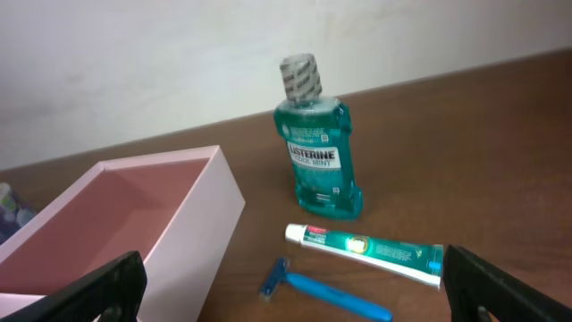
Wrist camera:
Should a gripper that must stay clear of the toothpaste tube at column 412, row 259 avoid moving left from the blue mouthwash bottle at column 313, row 121, as seen by the camera? No.
Which way should the toothpaste tube slide to get farther from the centre of the photo, left or right? Right.
